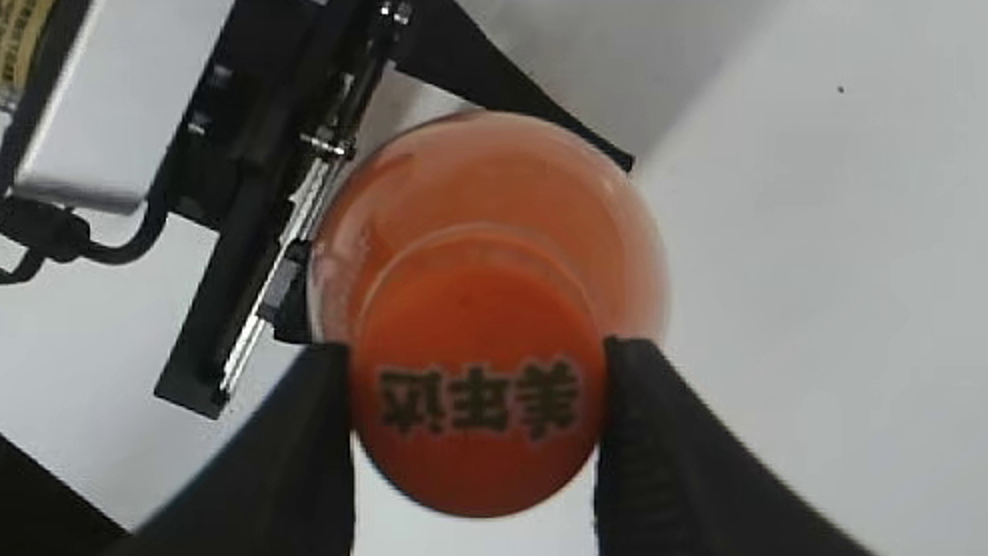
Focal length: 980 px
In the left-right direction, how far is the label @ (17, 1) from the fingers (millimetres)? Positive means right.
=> -106
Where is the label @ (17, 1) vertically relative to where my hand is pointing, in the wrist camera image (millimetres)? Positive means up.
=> +23
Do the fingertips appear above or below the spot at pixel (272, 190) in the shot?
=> below
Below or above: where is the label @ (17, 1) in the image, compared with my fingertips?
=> above
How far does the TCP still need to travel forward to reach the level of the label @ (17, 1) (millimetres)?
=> 134
